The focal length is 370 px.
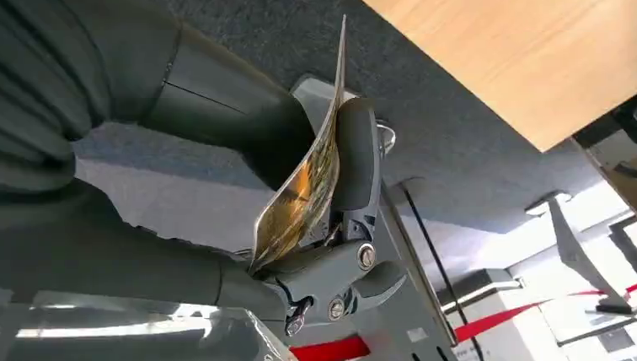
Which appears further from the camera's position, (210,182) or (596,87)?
(210,182)

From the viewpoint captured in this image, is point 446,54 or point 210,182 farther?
point 210,182

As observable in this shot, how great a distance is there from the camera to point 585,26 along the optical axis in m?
0.299

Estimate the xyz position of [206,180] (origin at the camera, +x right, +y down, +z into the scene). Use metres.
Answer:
(-0.480, -0.002, 1.587)

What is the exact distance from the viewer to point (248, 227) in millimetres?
2036

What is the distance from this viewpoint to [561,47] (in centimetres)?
31.2

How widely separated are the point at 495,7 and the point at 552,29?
7.3cm

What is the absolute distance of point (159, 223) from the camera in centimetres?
177.7

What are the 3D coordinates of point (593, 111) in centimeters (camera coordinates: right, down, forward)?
(32.9, -8.2, 42.3)

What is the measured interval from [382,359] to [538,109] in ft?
2.347

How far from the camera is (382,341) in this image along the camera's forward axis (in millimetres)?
881

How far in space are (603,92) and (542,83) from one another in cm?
11.3

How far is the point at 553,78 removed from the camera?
0.345m

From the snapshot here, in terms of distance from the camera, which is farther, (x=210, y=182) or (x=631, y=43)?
(x=210, y=182)

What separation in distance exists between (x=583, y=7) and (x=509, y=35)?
63mm

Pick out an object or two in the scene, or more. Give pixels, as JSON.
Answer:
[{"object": "card", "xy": [303, 183]}]

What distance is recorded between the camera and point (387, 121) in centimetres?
161.7

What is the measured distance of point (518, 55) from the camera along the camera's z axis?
0.999 feet
